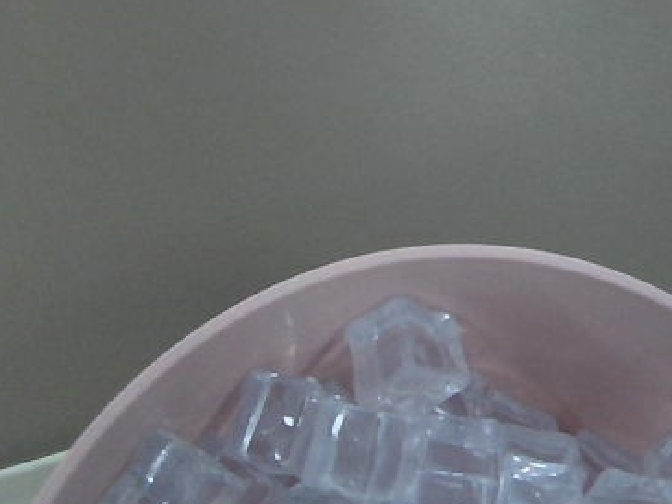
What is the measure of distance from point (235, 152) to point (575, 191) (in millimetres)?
128

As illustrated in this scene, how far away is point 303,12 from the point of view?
345 millimetres

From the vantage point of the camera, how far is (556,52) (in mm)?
338

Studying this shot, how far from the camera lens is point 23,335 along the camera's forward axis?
29.8 centimetres

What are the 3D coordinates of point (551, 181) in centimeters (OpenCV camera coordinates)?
(8.1, -2.6, 31.7)

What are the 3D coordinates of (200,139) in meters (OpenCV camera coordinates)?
(-0.050, -0.042, 0.324)

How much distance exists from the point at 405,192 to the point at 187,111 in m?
0.088

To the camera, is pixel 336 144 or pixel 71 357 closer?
pixel 71 357

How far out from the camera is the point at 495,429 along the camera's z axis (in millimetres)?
208

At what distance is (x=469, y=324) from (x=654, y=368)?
5.1 cm

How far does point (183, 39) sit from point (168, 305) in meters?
0.108

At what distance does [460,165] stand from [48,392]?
16.0 cm

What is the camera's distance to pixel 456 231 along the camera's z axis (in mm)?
310

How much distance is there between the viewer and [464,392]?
22.6 cm

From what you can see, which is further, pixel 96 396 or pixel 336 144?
pixel 336 144

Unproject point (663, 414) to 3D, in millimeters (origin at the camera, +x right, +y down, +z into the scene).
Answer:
(88, 44, 227)

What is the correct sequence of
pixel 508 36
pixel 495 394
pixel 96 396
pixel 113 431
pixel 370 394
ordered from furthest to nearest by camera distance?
pixel 508 36, pixel 96 396, pixel 495 394, pixel 370 394, pixel 113 431

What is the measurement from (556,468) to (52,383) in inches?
6.60

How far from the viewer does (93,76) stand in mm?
335

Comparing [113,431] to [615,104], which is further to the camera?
[615,104]

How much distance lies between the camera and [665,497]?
0.207m

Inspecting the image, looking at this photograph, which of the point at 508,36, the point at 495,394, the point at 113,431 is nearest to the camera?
the point at 113,431

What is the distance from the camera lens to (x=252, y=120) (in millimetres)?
327
